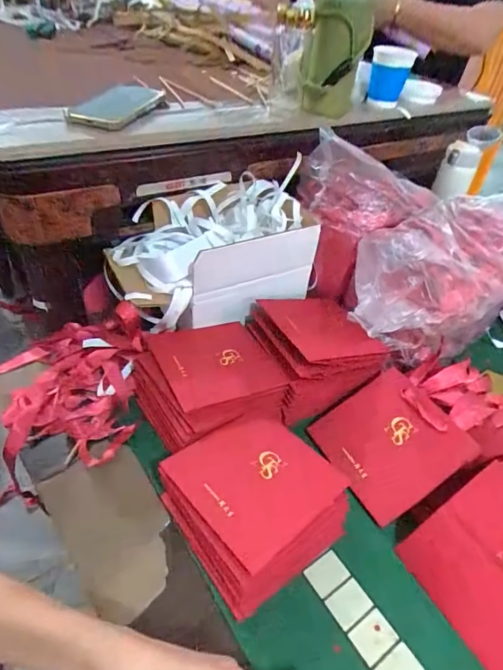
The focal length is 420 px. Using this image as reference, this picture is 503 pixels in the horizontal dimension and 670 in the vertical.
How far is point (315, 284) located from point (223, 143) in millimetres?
243

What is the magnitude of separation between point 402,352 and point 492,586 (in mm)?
280

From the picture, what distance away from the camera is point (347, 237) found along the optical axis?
622mm

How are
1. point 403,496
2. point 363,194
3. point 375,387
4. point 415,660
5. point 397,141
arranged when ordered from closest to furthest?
point 415,660
point 403,496
point 375,387
point 363,194
point 397,141

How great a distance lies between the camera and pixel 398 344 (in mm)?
570

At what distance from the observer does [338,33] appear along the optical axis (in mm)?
605

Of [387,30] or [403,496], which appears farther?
[387,30]

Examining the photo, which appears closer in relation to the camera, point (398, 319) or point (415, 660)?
point (415, 660)

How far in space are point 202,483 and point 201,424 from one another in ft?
0.227

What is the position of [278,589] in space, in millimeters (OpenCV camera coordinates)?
(26, 239, 393)

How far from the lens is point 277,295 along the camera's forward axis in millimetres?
615

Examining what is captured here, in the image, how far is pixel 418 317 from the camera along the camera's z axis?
485 mm

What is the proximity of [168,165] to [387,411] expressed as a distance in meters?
0.436

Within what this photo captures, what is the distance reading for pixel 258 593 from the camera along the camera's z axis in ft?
1.239

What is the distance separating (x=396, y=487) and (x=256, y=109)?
57.7 centimetres

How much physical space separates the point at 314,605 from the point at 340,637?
3.2cm

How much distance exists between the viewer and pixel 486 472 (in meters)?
0.413

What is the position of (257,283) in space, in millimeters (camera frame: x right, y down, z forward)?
(8, -71, 581)

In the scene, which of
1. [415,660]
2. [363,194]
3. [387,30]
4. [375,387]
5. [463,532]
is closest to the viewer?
[415,660]

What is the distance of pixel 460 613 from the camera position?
0.389 meters

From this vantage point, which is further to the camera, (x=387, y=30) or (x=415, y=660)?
(x=387, y=30)

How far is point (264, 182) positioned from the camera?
61.7 cm

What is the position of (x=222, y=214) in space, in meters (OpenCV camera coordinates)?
(-0.044, -0.183, 0.638)
